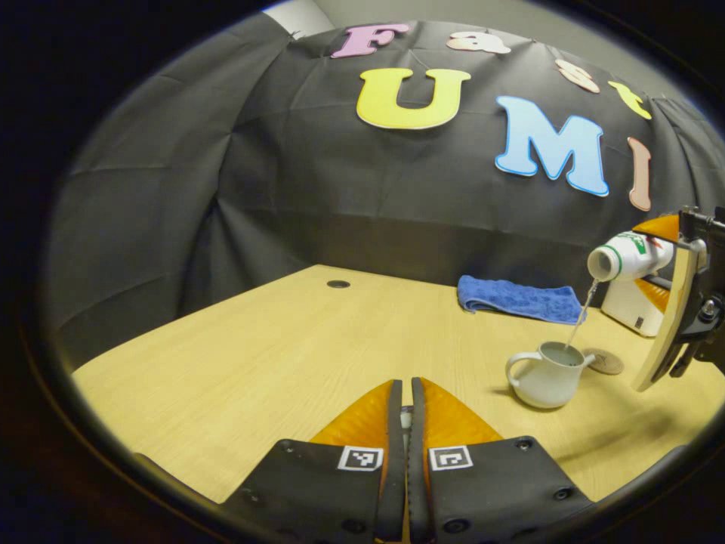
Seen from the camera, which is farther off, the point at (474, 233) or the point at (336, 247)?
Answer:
point at (336, 247)
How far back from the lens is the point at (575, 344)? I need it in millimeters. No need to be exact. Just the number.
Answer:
307
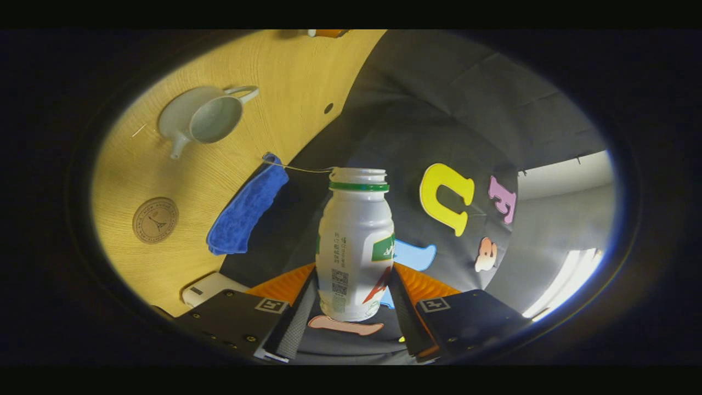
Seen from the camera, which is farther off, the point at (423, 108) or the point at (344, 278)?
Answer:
point at (423, 108)
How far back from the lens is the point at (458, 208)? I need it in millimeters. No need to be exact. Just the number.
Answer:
594
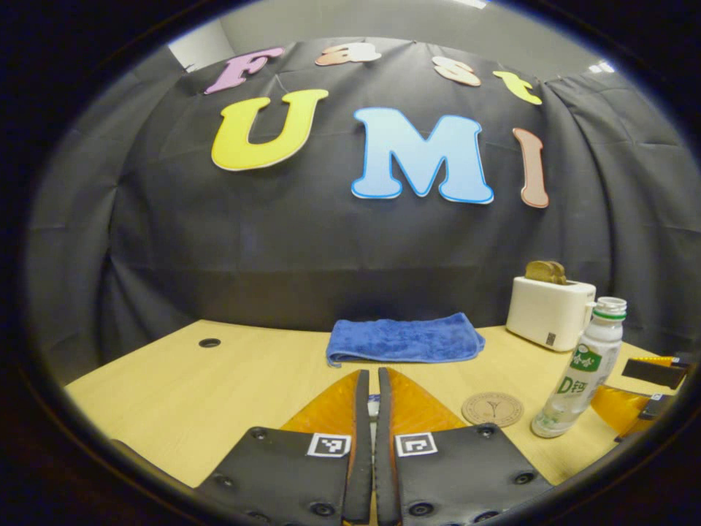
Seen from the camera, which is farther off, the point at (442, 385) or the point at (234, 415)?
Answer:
point at (442, 385)
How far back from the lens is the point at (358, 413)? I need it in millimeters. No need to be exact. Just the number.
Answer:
82
